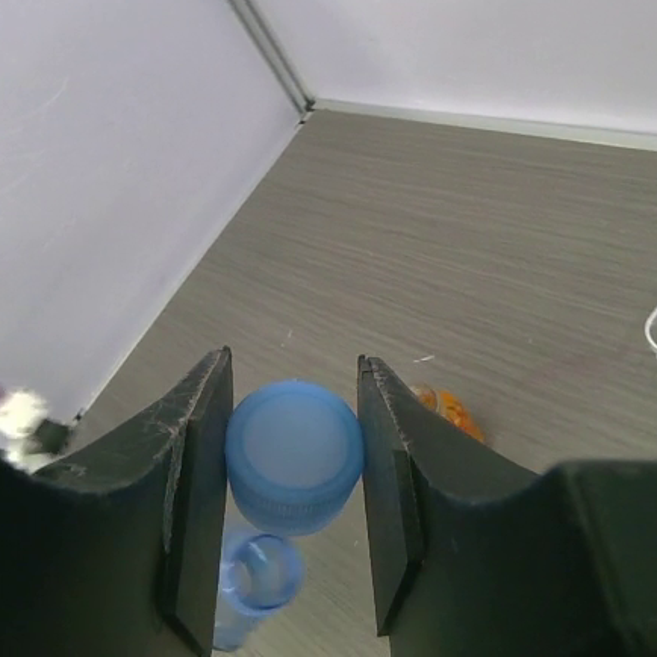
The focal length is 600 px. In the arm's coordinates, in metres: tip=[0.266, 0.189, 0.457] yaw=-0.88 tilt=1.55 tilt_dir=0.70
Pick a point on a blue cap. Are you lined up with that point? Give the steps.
Blue cap: at (295, 448)
Spot straight below the gripper: (562, 636)
Gap right in the image ≈ 0.003 m
Gap up in the image ≈ -0.026 m (as if seen from straight overhead; perspective puts the point's pixel above the landing spot)
Image right, in the arm's axes = (cos(yaw), sin(yaw)) = (cos(-0.88), sin(-0.88)) = (0.637, -0.771)
Image up, in the arm's axes = (-sin(yaw), cos(yaw)) = (0.771, 0.637)
Move = gap right × image right + gap up × image up = 0.003 × (0.637, -0.771) + (-0.026) × (0.771, 0.637) = (-0.018, -0.019) m
Target = tip + move = (0.266, 0.189) + (-0.018, -0.019) = (0.248, 0.170) m
Distance to move = √((-0.018)² + (-0.019)²) = 0.026 m
Lined up (within 0.02 m)? 0.026 ≥ 0.02, so no
